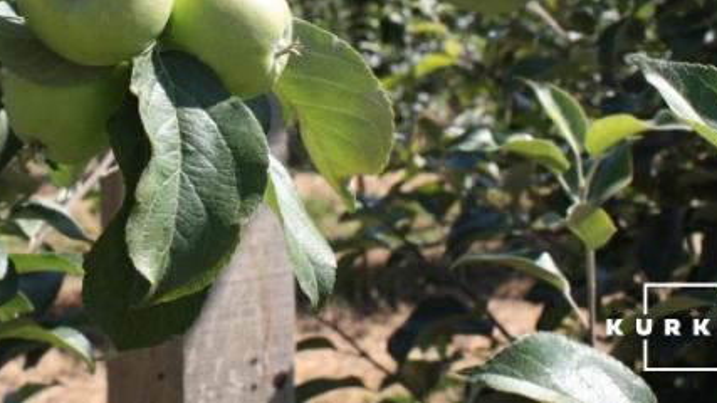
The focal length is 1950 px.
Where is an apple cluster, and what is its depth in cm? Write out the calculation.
Position in the image: (130, 14)
Opposite edges: (5, 71), (287, 4)
Size in the image = sqrt((287 - 5)**2 + (71 - 4)**2) = 290 px
True size ~ 10.7 cm
Distance = focal length * true size / size in the image = 1950 * 10.7 / 290 = 71.9 cm
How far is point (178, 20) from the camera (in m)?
0.743
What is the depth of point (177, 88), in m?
0.712
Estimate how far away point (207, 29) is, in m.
0.730
